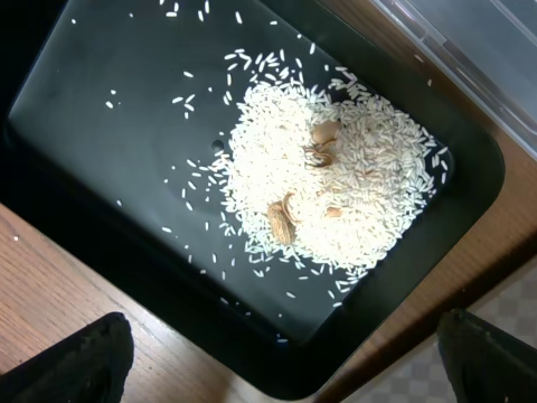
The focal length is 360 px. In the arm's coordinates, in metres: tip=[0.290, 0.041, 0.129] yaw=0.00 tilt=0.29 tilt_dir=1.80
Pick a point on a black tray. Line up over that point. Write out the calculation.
Black tray: at (69, 156)
Spot straight below the gripper: (294, 219)
Gap right in the image ≈ -0.149 m
Gap up in the image ≈ 0.037 m
Image right, in the arm's axes = (cos(yaw), sin(yaw)) = (cos(0.00), sin(0.00)) = (1.000, 0.000)
Image up, in the arm's axes = (-sin(yaw), cos(yaw)) = (0.000, 1.000)
Move = gap right × image right + gap up × image up = -0.149 × (1.000, 0.000) + 0.037 × (0.000, 1.000) = (-0.149, 0.037) m
New position = tip + move = (0.290, 0.041) + (-0.149, 0.037) = (0.141, 0.078) m
Length of the move = √((-0.149)² + 0.037²) = 0.154 m
Already lined up (within 0.02 m)? 0.154 ≥ 0.02, so no
